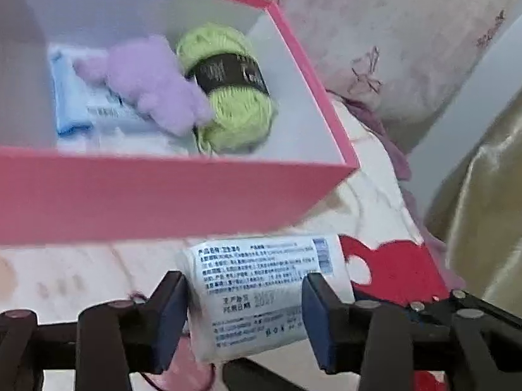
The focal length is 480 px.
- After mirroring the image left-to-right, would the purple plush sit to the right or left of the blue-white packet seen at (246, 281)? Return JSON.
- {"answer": "right"}
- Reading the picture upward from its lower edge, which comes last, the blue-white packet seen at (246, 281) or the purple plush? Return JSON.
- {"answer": "the purple plush"}
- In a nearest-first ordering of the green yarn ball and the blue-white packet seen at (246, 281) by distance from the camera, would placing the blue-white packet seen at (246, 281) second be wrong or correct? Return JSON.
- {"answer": "wrong"}
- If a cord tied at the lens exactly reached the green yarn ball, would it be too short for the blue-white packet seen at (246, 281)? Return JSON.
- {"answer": "no"}
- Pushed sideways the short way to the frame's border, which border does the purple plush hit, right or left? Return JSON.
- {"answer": "left"}
